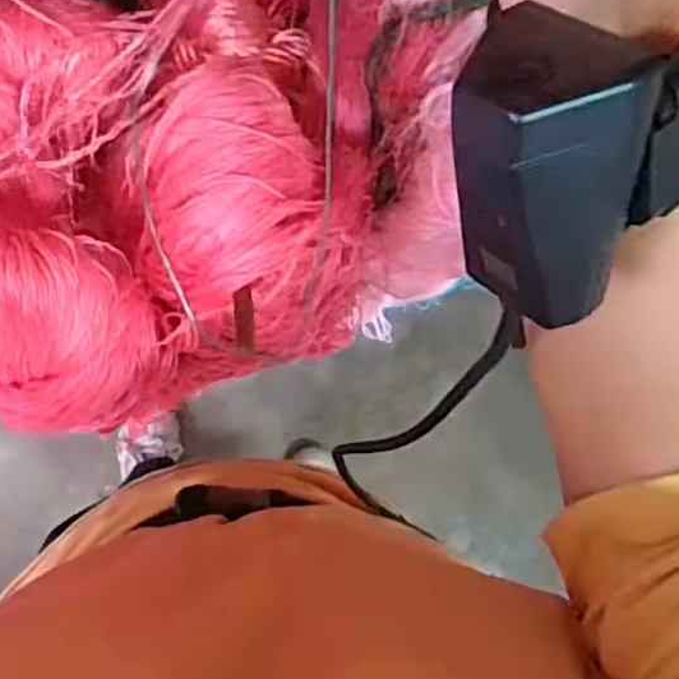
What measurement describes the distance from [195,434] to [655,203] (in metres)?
1.23

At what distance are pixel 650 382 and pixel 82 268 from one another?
18.5cm

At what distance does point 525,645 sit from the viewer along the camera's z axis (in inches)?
9.61

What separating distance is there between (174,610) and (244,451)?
1.09 meters

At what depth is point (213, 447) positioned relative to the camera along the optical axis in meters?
1.35

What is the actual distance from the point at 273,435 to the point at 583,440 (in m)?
1.13

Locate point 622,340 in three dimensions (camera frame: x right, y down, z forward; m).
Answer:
(0.076, 0.000, 0.218)

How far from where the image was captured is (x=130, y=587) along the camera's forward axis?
0.28 metres

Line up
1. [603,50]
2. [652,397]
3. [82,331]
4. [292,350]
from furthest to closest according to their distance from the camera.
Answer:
[292,350] → [82,331] → [652,397] → [603,50]

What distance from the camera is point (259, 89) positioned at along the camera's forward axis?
11.19 inches

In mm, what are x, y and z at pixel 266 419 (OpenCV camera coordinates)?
(-131, 140, 1366)

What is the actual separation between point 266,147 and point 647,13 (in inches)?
5.58

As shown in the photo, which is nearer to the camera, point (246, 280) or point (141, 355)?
point (246, 280)

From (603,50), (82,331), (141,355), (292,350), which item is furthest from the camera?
(292,350)

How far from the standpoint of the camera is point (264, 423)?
1365 millimetres

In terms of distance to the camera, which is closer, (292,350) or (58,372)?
(58,372)

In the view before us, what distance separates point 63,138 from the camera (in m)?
0.31

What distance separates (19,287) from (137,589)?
119 millimetres

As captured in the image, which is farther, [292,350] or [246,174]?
[292,350]

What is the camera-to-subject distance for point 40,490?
1.28 m

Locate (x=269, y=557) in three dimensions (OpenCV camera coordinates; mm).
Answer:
(-29, 89, 319)

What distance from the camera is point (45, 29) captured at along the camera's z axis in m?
0.28

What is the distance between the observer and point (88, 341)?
0.927ft
